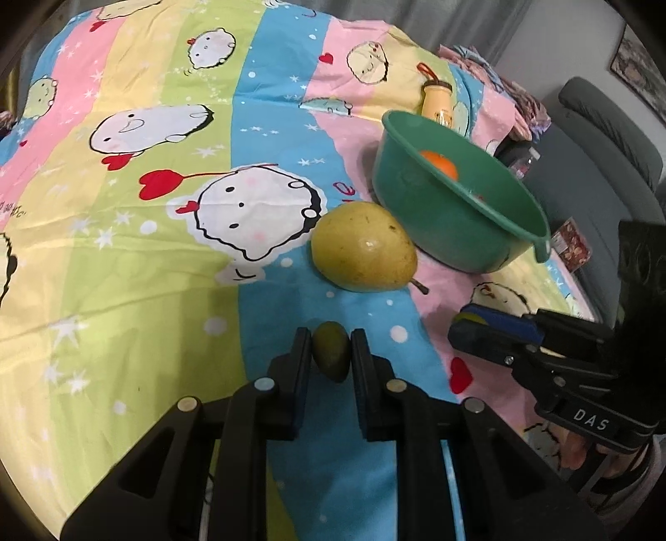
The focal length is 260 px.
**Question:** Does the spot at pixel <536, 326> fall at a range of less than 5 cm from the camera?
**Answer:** Nope

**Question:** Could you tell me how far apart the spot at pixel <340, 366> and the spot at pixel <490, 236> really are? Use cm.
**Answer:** 14.2 cm

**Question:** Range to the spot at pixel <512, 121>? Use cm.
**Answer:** 49.4 cm

